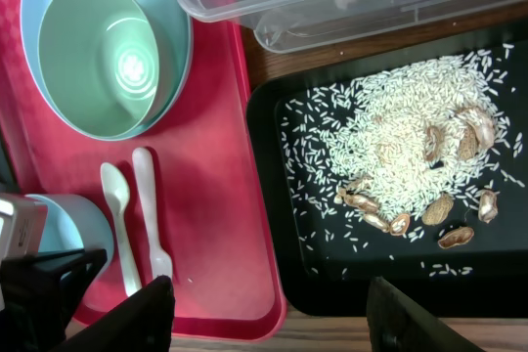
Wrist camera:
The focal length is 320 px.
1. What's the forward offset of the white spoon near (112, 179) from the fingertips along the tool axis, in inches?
That'd be 8.6 inches.
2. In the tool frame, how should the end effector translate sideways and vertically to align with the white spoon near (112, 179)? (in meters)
Go 0.161 meters to the left and 0.066 meters down.
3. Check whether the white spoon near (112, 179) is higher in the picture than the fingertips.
Yes.
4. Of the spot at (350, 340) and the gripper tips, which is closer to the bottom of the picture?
The spot at (350, 340) is closer to the bottom edge than the gripper tips.
